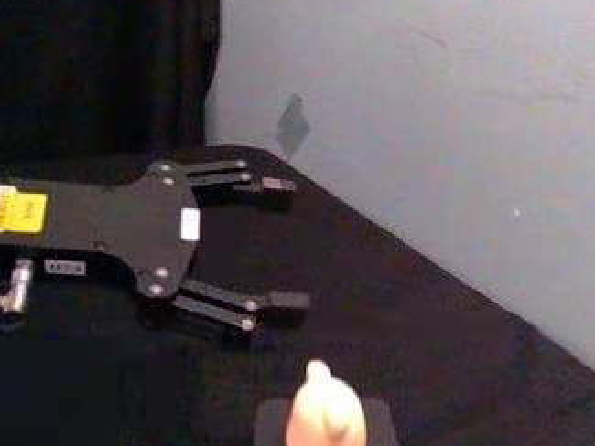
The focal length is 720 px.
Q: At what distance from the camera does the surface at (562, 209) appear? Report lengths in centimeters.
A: Roughly 50.6 cm.
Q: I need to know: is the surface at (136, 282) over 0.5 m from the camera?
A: No.
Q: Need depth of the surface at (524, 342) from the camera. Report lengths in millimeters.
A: Roughly 513 mm.
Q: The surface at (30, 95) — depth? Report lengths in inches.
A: Roughly 35.2 in.
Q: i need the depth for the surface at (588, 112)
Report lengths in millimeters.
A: Roughly 474 mm.
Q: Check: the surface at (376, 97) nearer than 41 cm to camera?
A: No.
